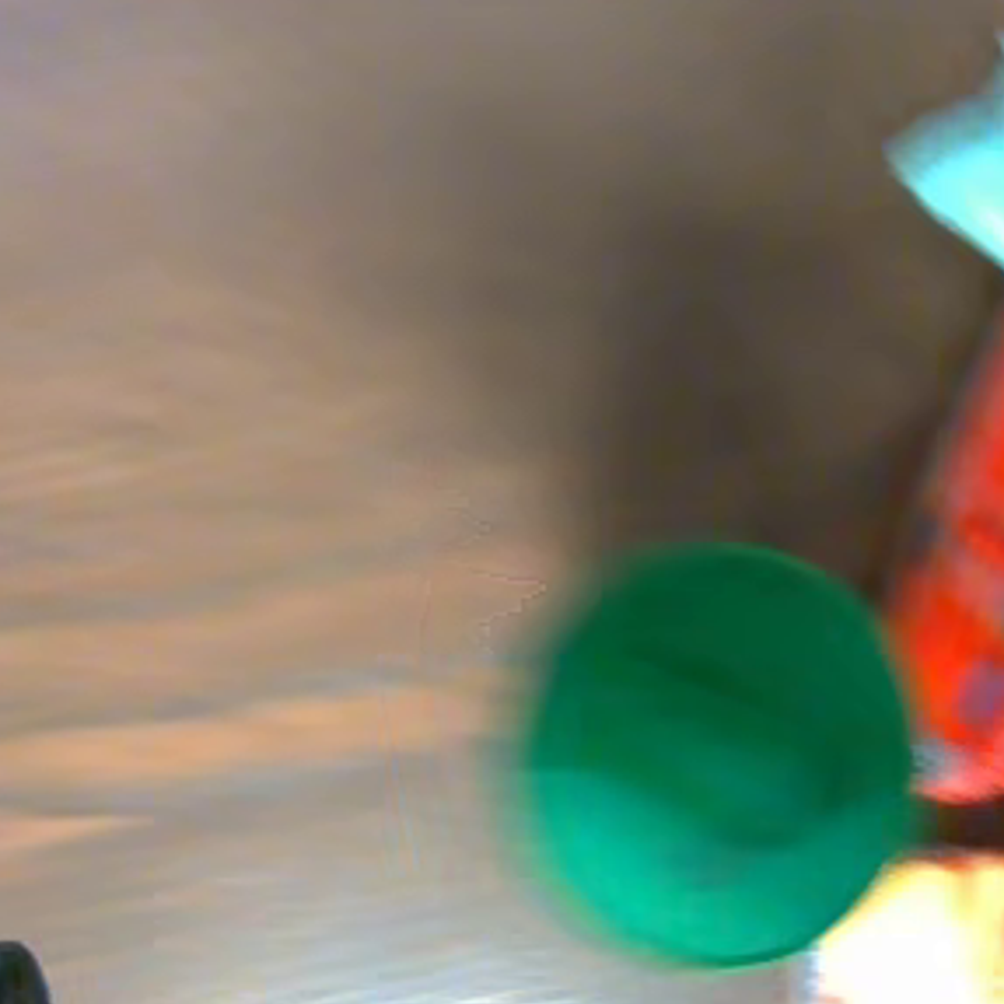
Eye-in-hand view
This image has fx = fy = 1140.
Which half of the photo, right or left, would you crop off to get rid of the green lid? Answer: right
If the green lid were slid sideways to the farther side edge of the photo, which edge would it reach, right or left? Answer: left
